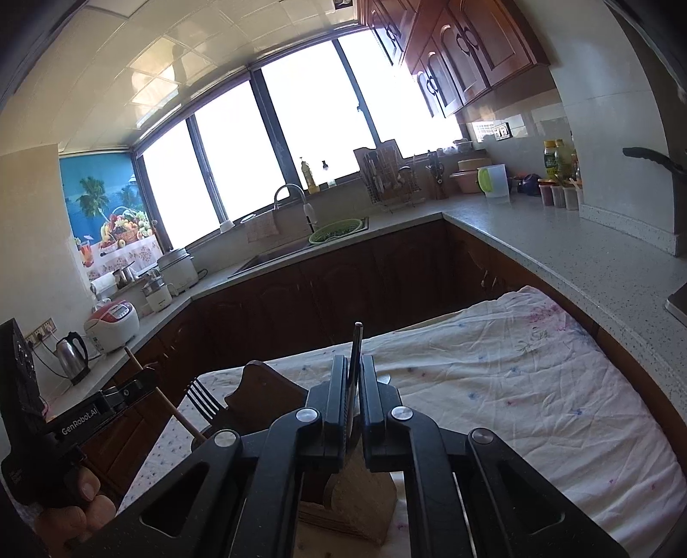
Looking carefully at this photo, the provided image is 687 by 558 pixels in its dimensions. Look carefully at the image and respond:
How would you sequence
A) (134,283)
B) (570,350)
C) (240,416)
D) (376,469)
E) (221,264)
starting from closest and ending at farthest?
(376,469) → (240,416) → (570,350) → (134,283) → (221,264)

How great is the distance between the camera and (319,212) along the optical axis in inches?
64.69

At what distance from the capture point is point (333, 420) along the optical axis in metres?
0.075

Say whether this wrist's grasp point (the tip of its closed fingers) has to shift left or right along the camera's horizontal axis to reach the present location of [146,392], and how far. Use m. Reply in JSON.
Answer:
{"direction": "left", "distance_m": 0.168}

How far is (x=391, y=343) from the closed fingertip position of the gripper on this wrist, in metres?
0.327

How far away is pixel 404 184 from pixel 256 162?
1133mm

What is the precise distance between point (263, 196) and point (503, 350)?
1.931 metres

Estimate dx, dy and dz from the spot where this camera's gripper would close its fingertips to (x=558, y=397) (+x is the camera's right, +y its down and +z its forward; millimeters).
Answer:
(248, 86, 95)

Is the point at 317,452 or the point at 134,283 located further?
the point at 134,283

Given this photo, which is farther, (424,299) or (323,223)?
(323,223)

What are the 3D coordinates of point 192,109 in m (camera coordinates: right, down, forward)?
(-1.291, -1.529, 1.492)

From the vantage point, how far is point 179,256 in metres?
1.589

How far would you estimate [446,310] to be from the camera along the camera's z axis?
4.188ft

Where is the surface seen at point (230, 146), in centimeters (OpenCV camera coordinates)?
(-92.6, -116.1, 168.7)

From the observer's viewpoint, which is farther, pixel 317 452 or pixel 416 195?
pixel 416 195

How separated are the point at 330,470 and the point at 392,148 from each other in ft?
5.312

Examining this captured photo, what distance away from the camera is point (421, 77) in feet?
3.816

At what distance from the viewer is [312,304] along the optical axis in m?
1.327

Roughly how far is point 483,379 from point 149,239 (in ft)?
8.208

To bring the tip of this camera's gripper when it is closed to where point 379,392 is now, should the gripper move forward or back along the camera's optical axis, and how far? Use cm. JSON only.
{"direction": "back", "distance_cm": 4.1}

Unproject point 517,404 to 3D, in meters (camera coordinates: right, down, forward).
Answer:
(0.200, 0.130, 0.249)

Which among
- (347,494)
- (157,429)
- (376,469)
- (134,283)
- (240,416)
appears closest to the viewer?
(376,469)

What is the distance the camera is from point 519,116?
853 mm

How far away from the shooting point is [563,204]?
24.60 inches

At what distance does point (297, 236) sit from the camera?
1716 mm

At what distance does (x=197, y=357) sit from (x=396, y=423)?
1.524 m

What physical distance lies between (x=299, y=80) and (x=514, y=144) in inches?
60.62
